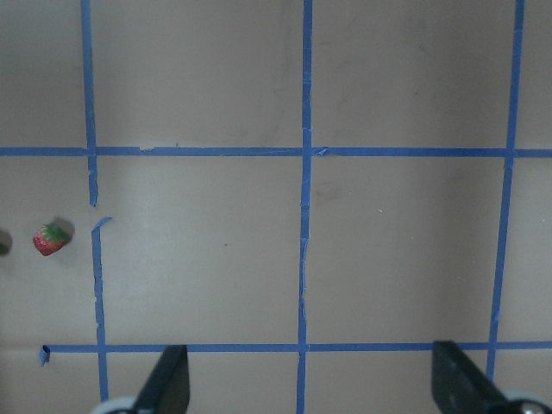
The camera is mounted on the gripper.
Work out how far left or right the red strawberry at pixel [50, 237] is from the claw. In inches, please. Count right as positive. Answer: -10.5
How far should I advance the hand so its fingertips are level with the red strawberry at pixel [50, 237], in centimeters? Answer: 27.9
